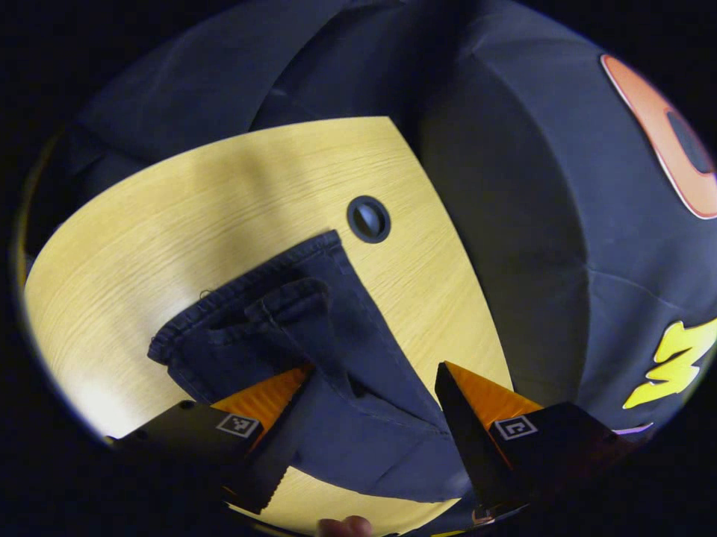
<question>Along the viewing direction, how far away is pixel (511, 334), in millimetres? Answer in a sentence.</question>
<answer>Pixel (511, 334) has a depth from the camera of 344 mm.</answer>
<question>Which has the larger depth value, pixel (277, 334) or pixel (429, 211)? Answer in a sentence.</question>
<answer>Of pixel (277, 334) and pixel (429, 211), the one farther from the camera is pixel (429, 211).</answer>
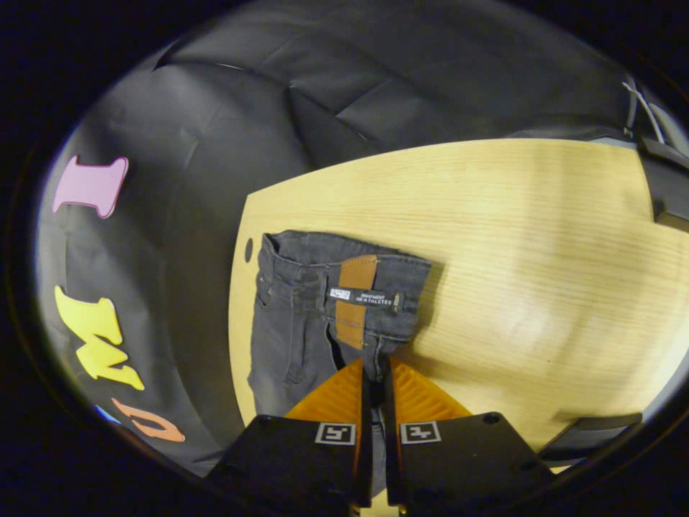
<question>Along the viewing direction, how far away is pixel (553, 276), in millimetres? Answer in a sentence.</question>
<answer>Pixel (553, 276) has a depth from the camera of 85 mm.</answer>
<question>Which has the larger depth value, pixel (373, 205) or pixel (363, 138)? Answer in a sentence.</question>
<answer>Of pixel (373, 205) and pixel (363, 138), the one farther from the camera is pixel (363, 138).</answer>
